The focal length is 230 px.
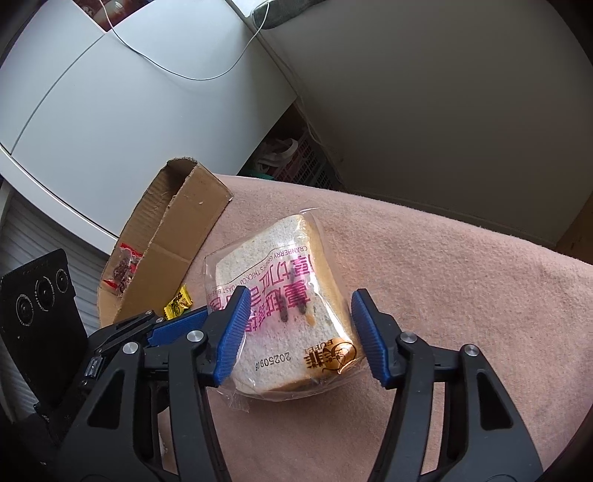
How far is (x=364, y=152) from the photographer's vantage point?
0.727 metres

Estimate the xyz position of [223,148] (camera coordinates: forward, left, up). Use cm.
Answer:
(52.5, 18.8, 21.4)

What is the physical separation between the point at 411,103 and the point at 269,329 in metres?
0.579

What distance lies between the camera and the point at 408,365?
2.38 inches

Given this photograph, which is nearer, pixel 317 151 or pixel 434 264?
pixel 434 264

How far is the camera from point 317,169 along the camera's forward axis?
859 millimetres

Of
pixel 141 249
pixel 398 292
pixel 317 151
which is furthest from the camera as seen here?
pixel 317 151

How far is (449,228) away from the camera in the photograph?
13.1cm

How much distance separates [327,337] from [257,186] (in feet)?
0.672

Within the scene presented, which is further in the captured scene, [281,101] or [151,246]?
[281,101]

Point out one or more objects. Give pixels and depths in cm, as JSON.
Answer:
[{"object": "pink blanket", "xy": [445, 282], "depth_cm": 11.8}, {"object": "cardboard box", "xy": [178, 226], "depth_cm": 22.7}]

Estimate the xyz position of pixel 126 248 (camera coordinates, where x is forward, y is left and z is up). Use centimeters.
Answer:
(30.2, 28.7, -2.3)

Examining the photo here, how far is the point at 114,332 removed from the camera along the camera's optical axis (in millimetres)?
125

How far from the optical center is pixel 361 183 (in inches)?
35.75

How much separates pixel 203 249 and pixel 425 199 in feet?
2.553

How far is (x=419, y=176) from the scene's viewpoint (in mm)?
666

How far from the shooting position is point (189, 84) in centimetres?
39.7

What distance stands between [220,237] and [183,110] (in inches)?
14.56
